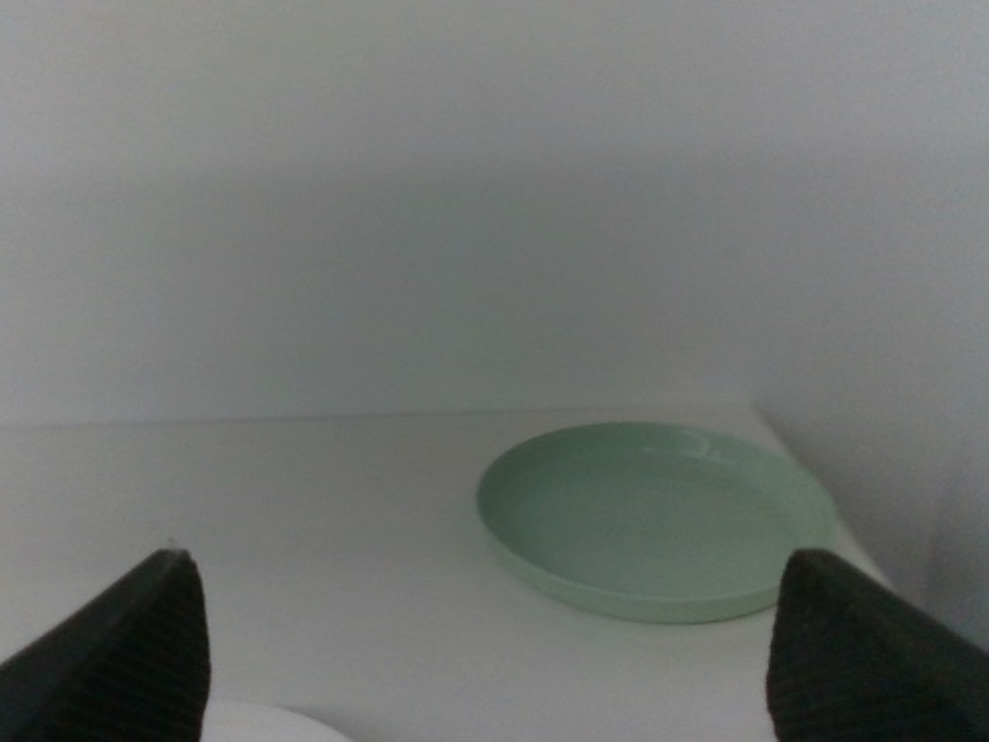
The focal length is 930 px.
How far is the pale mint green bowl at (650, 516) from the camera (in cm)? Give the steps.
Real size ≈ 19.0 cm
Edge pixels: (483, 522), (835, 522)
Size in the image = 835 - 483 = 352 px
Distance = focal length · real size / size in the image = 930 · 19.0 / 352 = 50.2 cm
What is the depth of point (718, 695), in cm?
39.3
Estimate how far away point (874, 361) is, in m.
0.661
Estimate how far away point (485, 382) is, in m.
0.665
